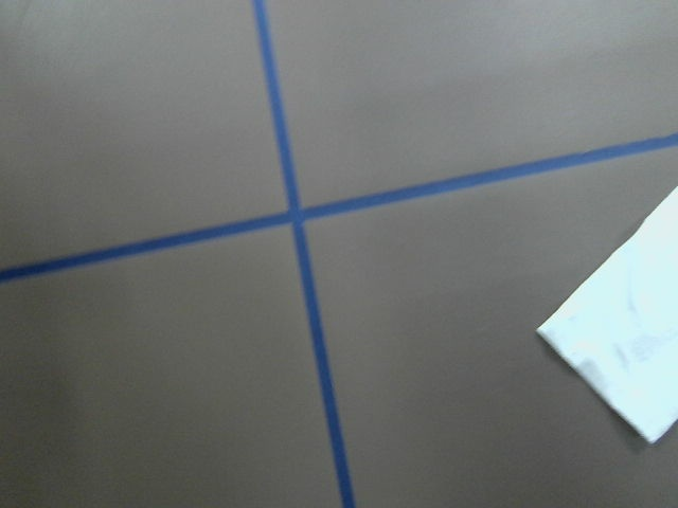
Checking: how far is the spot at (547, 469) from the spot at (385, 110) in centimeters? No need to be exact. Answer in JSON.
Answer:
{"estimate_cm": 31}
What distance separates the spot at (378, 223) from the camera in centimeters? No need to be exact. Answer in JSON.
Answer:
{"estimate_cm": 39}
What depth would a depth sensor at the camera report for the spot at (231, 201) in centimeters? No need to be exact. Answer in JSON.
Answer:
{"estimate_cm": 40}
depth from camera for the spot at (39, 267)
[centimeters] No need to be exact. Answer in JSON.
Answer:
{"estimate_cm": 40}
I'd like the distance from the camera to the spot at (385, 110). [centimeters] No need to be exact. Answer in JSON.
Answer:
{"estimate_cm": 40}
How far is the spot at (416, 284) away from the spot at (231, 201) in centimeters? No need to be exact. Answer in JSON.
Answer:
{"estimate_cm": 16}
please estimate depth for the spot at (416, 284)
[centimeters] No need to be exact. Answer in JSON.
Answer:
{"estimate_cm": 39}
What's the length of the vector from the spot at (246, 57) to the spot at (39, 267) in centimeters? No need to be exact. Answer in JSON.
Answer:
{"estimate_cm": 24}
